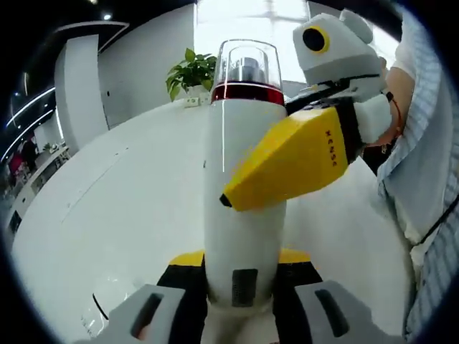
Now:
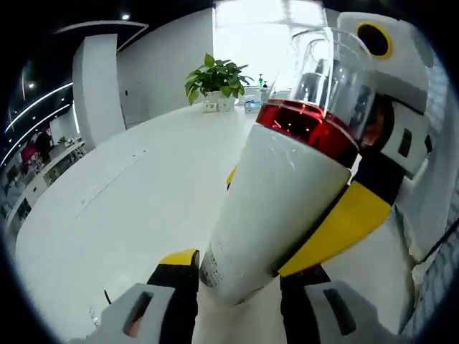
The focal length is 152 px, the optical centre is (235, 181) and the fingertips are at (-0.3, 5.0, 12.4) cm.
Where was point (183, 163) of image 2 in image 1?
[166, 157]
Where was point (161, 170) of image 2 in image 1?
[144, 166]
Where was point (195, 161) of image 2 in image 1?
[178, 155]
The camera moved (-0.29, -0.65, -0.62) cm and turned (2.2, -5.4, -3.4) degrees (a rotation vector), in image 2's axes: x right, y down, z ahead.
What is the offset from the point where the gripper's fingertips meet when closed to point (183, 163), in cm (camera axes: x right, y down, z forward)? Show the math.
In image 1: (166, 157)
Lens distortion: small
Corrected for the turn = (166, 157) rotated by (-2.2, 5.4, 3.4) degrees = (184, 160)
Shift in y = 160 - 163 = -3 px, too small to triangulate
Depth by eye ~ 29.5 cm
Right of the camera ~ -10.6 cm
Down from the camera ~ -3.6 cm
Offset = (right, down, depth) - fingertips = (-10.6, -3.6, 29.5) - (-0.3, 5.0, 12.4) = (-10.3, -8.6, 17.1) cm
Would closing now pinch that exact spot? no
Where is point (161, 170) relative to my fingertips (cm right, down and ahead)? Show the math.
In image 1: (144, 166)
Lens distortion: too large to triangulate
Depth by eye ~ 27.8 cm
Right of the camera ~ -14.9 cm
Down from the camera ~ -2.1 cm
Offset = (right, down, depth) - fingertips = (-14.9, -2.1, 27.8) - (-0.3, 5.0, 12.4) = (-14.6, -7.1, 15.4) cm
Would closing now pinch that exact spot? no
